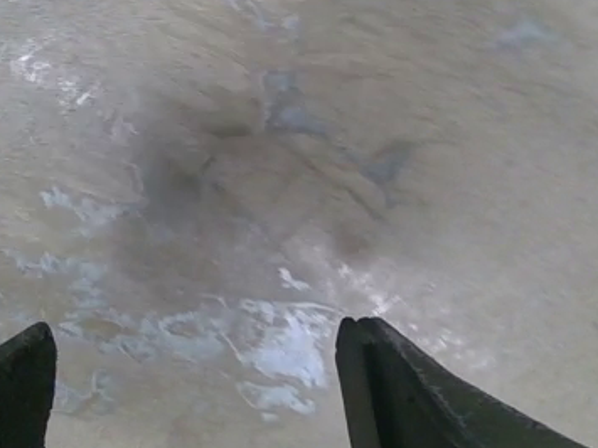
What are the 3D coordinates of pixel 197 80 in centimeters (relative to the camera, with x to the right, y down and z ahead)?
(-2.1, -3.0, 14.8)

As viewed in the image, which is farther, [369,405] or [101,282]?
[101,282]

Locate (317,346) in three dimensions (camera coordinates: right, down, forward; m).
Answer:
(0.004, 0.029, 0.176)

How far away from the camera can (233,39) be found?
0.145 metres

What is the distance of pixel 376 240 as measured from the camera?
0.536 ft

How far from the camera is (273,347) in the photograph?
0.177m

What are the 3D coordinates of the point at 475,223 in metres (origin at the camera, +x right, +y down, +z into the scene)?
(0.038, 0.000, 0.161)

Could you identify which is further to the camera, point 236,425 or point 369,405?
point 236,425

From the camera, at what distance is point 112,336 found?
177mm

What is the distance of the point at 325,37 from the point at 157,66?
3.5 centimetres

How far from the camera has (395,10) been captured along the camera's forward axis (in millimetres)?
142

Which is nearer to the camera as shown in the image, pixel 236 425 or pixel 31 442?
pixel 31 442

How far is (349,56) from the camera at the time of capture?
0.146m

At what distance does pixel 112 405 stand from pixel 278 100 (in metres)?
0.092

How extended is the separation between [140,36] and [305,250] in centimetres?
5.9

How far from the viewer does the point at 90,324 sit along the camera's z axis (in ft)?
0.575

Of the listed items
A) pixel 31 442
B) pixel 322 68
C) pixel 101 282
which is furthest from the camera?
pixel 101 282

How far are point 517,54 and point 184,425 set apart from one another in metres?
0.121

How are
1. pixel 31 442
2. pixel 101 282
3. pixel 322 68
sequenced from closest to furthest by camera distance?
pixel 31 442, pixel 322 68, pixel 101 282

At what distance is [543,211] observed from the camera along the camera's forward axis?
159 millimetres

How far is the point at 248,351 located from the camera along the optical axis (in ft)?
0.581

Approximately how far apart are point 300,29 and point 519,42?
0.043 meters

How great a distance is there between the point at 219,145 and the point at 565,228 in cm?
7.7
